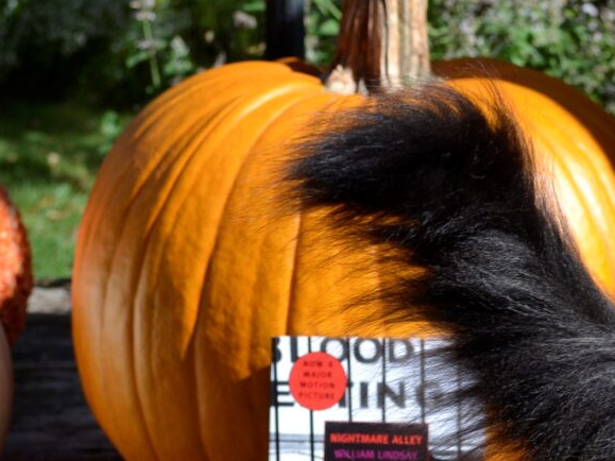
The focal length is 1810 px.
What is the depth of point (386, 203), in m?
0.851
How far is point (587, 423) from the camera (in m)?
0.833
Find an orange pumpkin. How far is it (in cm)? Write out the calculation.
Pixel: (282, 267)
Opposite edges: (82, 366), (561, 84)
Size in pixels = √((561 − 82)² + (366 − 84)²) = 556 px
Physical size ≈ 37.4 cm
Distance from the camera = focal length × physical size ÷ size in pixels = 1810 × 37.4 ÷ 556 = 121.8 cm
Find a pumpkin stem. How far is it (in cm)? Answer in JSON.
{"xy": [382, 15], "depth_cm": 124.5}
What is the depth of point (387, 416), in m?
1.096
